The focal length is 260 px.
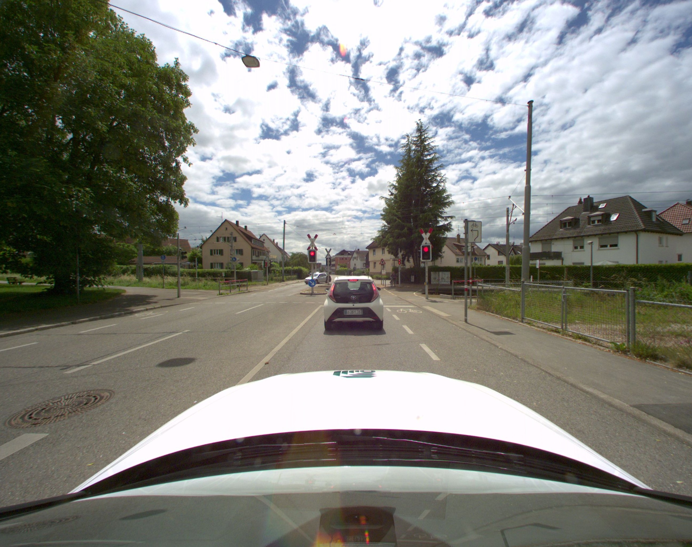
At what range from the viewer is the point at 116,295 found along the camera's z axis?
15.8 m

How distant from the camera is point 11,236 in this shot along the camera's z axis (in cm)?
917

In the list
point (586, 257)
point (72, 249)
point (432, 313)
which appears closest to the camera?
point (432, 313)

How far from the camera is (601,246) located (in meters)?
31.1

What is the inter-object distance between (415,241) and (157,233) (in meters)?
23.9

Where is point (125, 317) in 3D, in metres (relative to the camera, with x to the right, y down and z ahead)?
(-8.42, 1.68, 9.68)

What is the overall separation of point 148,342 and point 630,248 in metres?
42.5

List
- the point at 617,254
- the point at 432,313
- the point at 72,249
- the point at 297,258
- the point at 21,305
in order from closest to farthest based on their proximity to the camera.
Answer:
the point at 432,313, the point at 21,305, the point at 72,249, the point at 617,254, the point at 297,258

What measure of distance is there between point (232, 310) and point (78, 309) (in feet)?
20.5

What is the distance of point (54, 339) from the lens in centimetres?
641

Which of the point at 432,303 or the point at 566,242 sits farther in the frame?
the point at 566,242

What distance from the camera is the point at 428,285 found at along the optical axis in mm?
27564

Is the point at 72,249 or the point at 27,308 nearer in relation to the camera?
the point at 27,308

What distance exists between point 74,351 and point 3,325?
5.19m

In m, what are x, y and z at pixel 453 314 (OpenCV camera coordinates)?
(3.64, 1.50, 9.20)

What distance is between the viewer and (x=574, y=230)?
110 ft

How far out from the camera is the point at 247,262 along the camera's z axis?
5616cm

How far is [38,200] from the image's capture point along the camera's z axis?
844cm

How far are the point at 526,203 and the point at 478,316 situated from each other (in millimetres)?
7766

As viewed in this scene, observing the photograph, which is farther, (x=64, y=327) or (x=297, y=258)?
(x=297, y=258)

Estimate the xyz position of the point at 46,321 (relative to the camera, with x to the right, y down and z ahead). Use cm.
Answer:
(-994, 160, 844)

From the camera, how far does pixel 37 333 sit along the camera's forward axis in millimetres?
7174

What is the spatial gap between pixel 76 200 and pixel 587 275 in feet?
113
